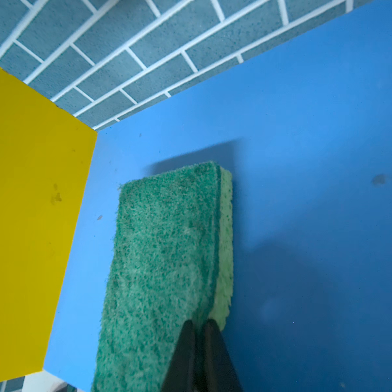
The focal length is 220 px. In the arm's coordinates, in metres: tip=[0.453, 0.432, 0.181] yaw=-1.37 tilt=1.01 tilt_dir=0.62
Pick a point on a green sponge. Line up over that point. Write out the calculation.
Green sponge: at (163, 254)
Where the gripper would land: (214, 328)
Gap right in the image: about -0.015 m
Gap up in the image: about 0.032 m
Image right, in the arm's axes = (cos(yaw), sin(yaw)) = (cos(-1.37), sin(-1.37)) = (0.199, -0.980)
Image up, in the arm's axes = (-sin(yaw), cos(yaw)) = (0.980, 0.199)
Move = gap right * image right + gap up * image up = -0.015 * (0.199, -0.980) + 0.032 * (0.980, 0.199) = (0.028, 0.021) m
New position = tip + move = (0.453, 0.432) + (0.028, 0.021) = (0.481, 0.453) m
Length of the move = sqrt(0.028^2 + 0.021^2) = 0.035 m
Already lined up (within 0.02 m)? 0.035 >= 0.02, so no
